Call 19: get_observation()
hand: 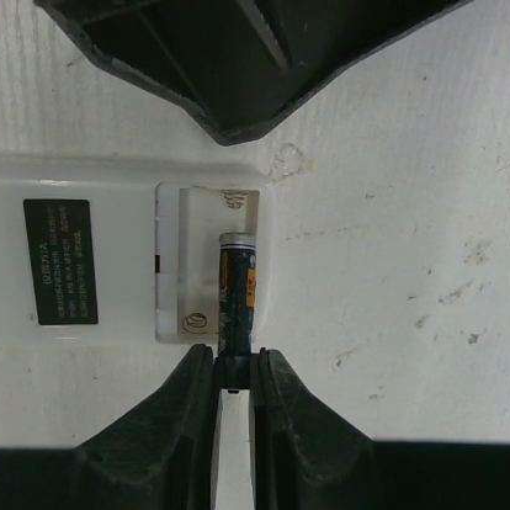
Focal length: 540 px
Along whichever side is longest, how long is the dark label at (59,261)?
3.6 cm
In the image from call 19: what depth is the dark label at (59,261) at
14.6 cm
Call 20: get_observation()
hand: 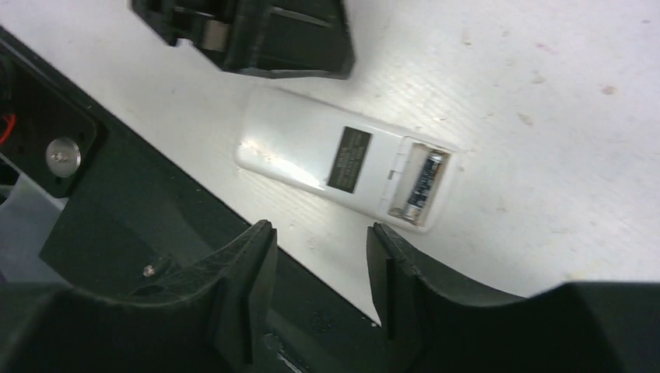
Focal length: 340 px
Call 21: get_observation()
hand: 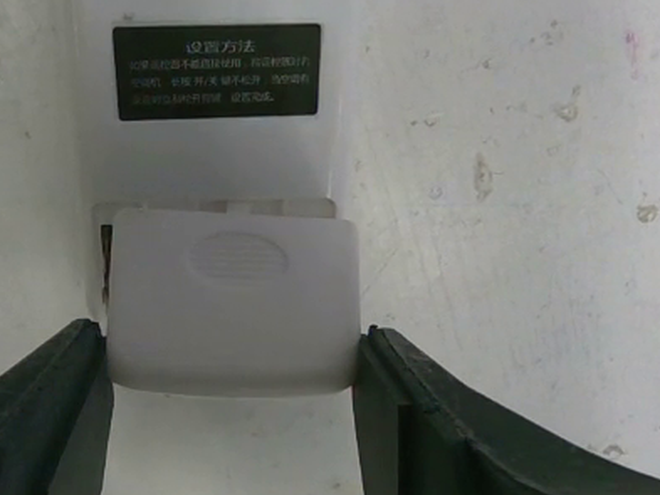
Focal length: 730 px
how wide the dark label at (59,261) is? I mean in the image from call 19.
1.7 cm
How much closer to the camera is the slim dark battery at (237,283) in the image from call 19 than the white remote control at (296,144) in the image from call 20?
6.6 cm
